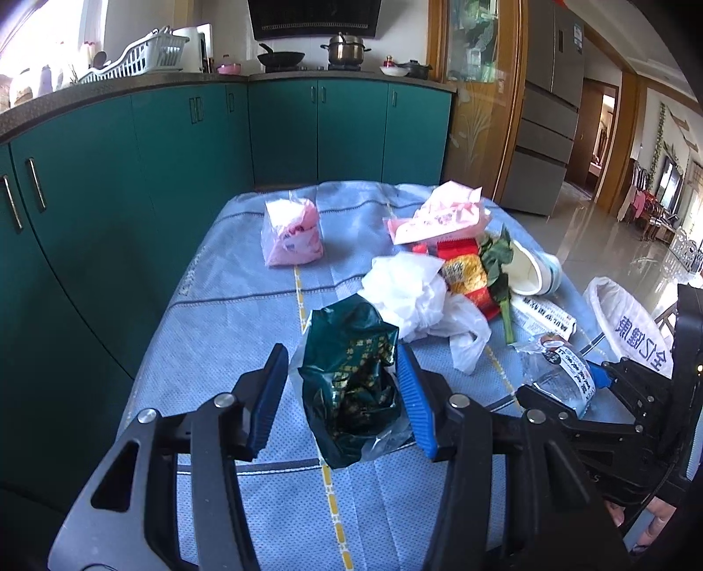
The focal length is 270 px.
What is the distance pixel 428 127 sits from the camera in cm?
145.9

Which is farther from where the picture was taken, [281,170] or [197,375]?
[281,170]

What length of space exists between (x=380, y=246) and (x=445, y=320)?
15.1 cm

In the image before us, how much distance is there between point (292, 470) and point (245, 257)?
0.24m

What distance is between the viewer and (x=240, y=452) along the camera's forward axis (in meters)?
0.06

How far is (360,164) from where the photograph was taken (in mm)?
1625

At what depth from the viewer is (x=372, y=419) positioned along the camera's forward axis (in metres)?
0.10

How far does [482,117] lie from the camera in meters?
1.10

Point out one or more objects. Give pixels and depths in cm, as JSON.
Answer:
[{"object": "torn pink wrapper", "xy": [444, 215], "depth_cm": 25.0}, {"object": "light blue quilted cloth", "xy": [229, 281], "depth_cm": 27.4}, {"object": "pink plastic packet", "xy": [291, 237], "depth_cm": 27.1}]

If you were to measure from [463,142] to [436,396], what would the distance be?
1.70m

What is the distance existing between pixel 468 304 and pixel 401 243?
0.397ft

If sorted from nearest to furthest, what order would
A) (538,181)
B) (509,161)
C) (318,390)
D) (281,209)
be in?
(318,390), (281,209), (509,161), (538,181)

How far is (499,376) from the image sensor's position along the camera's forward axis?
191 mm

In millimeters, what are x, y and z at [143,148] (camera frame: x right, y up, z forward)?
(-506, 344, 491)

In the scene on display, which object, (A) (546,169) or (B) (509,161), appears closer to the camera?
(B) (509,161)

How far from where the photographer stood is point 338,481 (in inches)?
5.30

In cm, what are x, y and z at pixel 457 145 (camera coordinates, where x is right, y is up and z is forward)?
(73.0, 86.4, 142.6)

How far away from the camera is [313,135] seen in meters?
1.48
